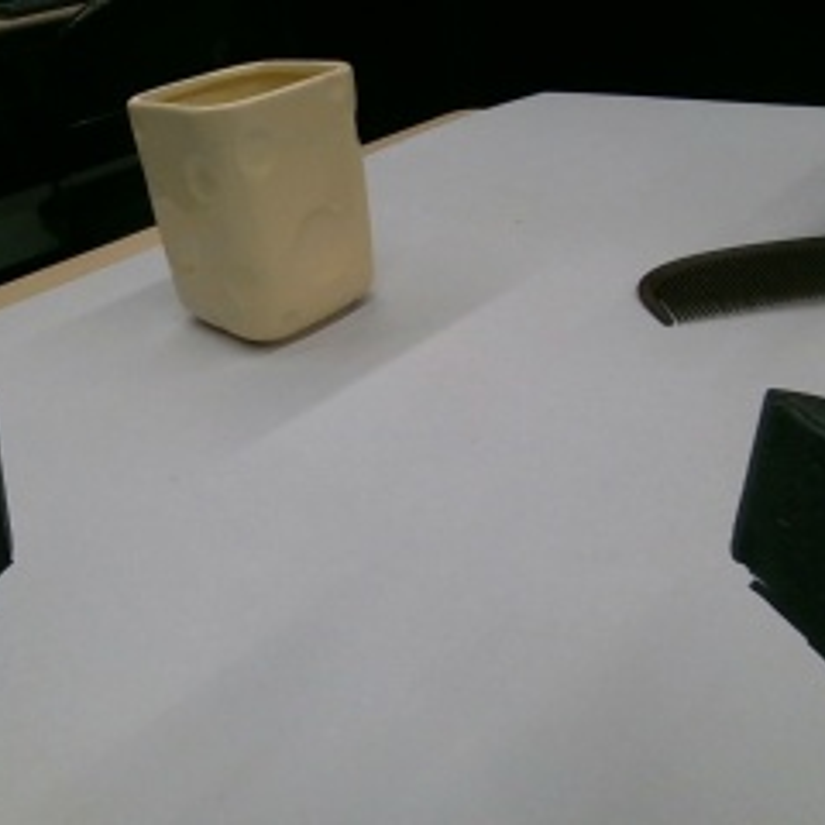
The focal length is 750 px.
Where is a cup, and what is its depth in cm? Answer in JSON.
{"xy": [245, 139], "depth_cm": 29.6}
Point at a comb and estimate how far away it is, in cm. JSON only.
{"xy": [771, 273], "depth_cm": 33.5}
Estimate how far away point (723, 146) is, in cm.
50.9
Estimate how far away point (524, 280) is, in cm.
37.6
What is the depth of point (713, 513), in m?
0.227
